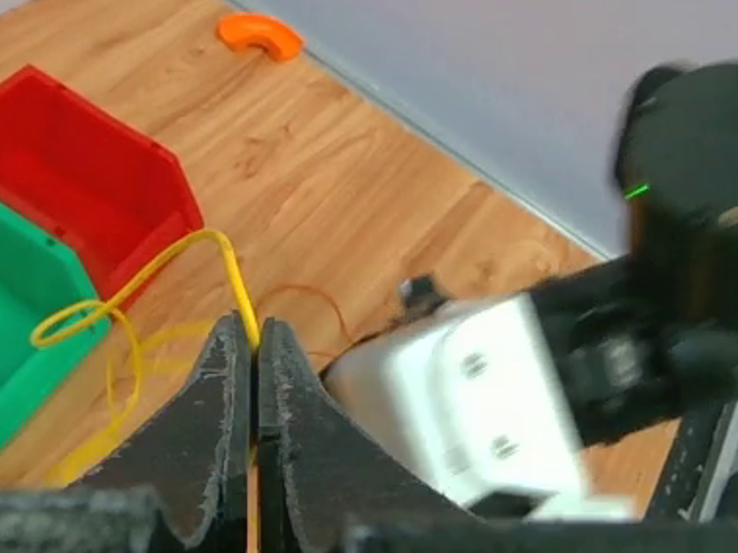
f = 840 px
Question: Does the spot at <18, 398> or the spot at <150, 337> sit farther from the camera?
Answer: spot at <150, 337>

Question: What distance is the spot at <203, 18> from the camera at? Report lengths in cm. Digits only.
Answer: 84.6

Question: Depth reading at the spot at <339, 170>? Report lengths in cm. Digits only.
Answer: 78.7

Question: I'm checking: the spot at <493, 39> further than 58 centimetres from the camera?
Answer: Yes

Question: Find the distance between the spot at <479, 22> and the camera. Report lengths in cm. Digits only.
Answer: 84.2

